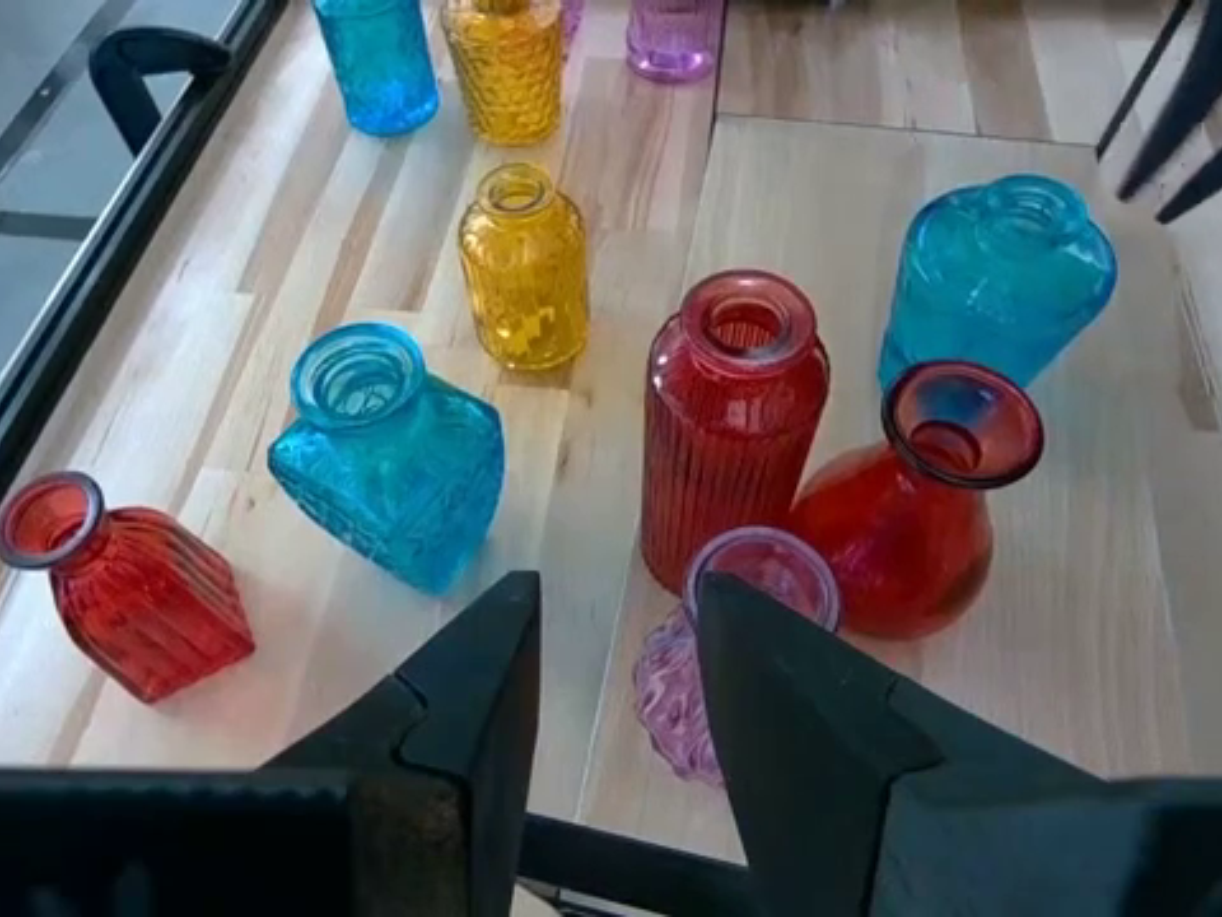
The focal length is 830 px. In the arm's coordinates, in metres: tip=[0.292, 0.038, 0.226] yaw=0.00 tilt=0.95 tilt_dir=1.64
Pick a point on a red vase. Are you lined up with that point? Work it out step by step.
Red vase: pixel (146, 594)
Going straight down, the gripper lands at: (643, 878)
Offset right in the picture ~ -0.180 m
Offset up in the picture ~ 0.087 m
Picture right, in the arm's axes = (cos(yaw), sin(yaw)) = (cos(0.00), sin(0.00)) = (1.000, 0.000)
Picture up, in the arm's axes = (-sin(yaw), cos(yaw)) = (0.000, 1.000)
Move = offset right * picture right + offset up * picture up = -0.180 * (1.000, 0.000) + 0.087 * (0.000, 1.000) = (-0.180, 0.087) m
Target = tip + move = (0.292, 0.038) + (-0.180, 0.087) = (0.112, 0.125) m
Length of the move = sqrt((-0.180)**2 + 0.087**2) = 0.200 m
Lined up (within 0.02 m)? 0.200 >= 0.02, so no
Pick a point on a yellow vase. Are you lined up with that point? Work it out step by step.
Yellow vase: pixel (525, 225)
Going straight down, the gripper lands at: (643, 878)
Offset right in the picture ~ -0.038 m
Offset up in the picture ~ 0.248 m
Picture right, in the arm's axes = (cos(yaw), sin(yaw)) = (cos(0.00), sin(0.00)) = (1.000, 0.000)
Picture up, in the arm's axes = (-sin(yaw), cos(yaw)) = (0.000, 1.000)
Move = offset right * picture right + offset up * picture up = -0.038 * (1.000, 0.000) + 0.248 * (0.000, 1.000) = (-0.038, 0.248) m
Target = tip + move = (0.292, 0.038) + (-0.038, 0.248) = (0.254, 0.286) m
Length of the move = sqrt((-0.038)**2 + 0.248**2) = 0.251 m
Lined up (within 0.02 m)? 0.251 >= 0.02, so no
